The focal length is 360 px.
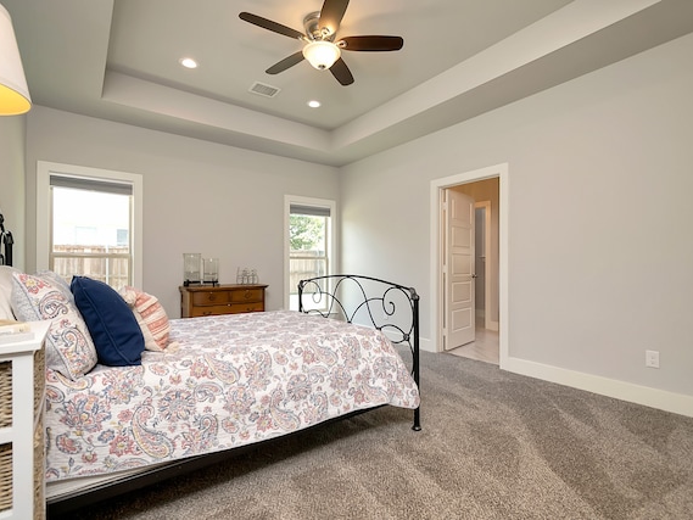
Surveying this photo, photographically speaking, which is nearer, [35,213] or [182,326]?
[182,326]

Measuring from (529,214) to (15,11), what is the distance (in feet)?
13.7

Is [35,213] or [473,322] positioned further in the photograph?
[473,322]

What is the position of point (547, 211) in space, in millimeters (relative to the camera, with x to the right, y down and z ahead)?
(1867, -454, 3308)

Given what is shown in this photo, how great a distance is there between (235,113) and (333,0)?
240 centimetres

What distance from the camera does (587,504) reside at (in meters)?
1.58

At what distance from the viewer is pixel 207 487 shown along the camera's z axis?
1.73 m

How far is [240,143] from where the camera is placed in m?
4.61

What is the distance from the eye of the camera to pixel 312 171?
18.1 feet

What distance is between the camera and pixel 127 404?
1415 mm

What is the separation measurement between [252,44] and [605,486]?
3807mm

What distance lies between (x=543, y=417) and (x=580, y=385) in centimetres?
84

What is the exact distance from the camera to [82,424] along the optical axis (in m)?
1.33

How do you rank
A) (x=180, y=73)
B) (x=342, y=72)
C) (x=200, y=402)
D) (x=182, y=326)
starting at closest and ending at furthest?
(x=200, y=402) → (x=182, y=326) → (x=342, y=72) → (x=180, y=73)

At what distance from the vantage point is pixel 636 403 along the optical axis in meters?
2.71

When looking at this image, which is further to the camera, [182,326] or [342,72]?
[342,72]

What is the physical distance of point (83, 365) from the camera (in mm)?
1395

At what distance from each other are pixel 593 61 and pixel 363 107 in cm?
227

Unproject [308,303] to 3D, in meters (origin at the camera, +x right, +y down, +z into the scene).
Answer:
(-0.59, 0.69, 5.61)

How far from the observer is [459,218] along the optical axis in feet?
15.1

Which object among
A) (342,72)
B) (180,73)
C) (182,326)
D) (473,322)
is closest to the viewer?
(182,326)

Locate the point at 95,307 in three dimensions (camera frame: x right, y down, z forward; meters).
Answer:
(-1.06, 0.20, 1.53)

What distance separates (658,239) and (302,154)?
4.04 m
